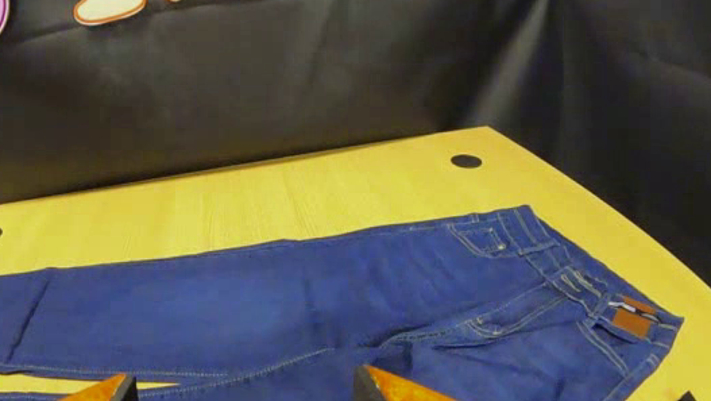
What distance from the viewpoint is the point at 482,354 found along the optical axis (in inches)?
13.82

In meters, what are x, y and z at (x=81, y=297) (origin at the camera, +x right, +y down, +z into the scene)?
(-0.288, 0.124, 0.386)

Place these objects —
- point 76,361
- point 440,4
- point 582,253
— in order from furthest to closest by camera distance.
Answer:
point 440,4 > point 582,253 > point 76,361

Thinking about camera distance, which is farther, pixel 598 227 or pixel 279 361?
pixel 598 227

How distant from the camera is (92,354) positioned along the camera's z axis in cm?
32.2

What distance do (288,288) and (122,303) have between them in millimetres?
176

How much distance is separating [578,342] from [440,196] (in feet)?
0.98

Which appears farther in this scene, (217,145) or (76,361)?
(217,145)

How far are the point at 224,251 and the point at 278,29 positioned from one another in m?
0.36

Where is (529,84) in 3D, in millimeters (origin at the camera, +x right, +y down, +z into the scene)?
(356, -248, 778)

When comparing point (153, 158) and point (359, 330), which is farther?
point (153, 158)

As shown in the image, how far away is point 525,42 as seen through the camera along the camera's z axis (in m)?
0.74

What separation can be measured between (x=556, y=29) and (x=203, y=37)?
0.68m

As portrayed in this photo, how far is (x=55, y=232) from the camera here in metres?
0.48

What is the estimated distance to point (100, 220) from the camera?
0.52 meters

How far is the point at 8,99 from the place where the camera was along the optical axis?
0.45 meters

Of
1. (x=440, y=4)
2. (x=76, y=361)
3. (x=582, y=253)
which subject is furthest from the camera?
(x=440, y=4)

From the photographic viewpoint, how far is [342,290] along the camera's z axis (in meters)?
0.43

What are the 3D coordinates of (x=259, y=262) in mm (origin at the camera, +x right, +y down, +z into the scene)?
(-103, 78, 461)

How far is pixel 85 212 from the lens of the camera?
534 mm

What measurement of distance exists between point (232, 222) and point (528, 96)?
0.62m

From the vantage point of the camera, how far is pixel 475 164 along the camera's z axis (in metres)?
0.67

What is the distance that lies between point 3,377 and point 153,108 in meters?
0.45
